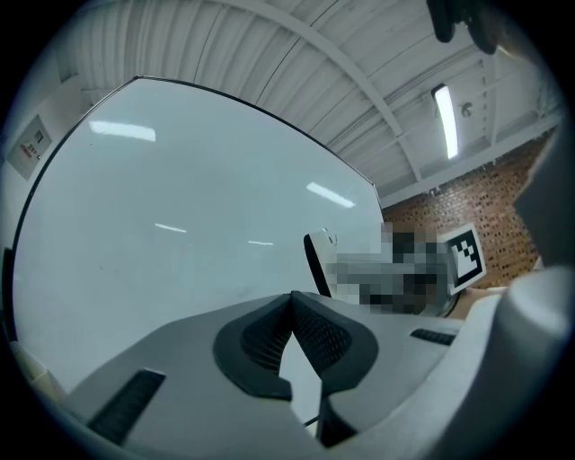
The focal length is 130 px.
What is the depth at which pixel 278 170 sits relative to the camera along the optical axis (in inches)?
12.37

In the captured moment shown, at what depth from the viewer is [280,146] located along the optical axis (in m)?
0.348

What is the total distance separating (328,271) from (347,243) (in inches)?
9.62

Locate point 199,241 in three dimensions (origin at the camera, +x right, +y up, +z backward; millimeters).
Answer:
(-133, -18, -183)

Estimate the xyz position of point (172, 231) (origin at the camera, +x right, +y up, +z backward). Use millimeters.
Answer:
(-171, -3, -163)

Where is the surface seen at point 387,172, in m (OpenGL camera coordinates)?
(1.718, 0.999, -1.938)

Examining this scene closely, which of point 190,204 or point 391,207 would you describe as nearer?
point 190,204

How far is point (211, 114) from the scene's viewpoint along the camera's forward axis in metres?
0.253

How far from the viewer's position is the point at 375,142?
4.987 ft

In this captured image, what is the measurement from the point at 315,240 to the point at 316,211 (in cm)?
17.6

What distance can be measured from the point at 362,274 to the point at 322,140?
1.962m

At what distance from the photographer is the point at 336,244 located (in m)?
0.345

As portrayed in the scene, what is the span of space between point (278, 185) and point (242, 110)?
0.281m

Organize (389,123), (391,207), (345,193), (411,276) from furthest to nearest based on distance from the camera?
1. (391,207)
2. (389,123)
3. (345,193)
4. (411,276)

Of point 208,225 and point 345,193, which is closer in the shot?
point 208,225

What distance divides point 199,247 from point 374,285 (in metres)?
0.233

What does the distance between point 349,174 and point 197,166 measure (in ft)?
1.887

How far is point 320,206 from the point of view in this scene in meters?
0.356

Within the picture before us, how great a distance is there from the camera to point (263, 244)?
23.8 cm

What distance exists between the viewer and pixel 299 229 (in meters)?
0.293

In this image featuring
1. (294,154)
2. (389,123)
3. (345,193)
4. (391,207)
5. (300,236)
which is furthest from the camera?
(391,207)

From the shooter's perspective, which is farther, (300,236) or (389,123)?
(389,123)

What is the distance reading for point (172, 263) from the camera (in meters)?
0.153
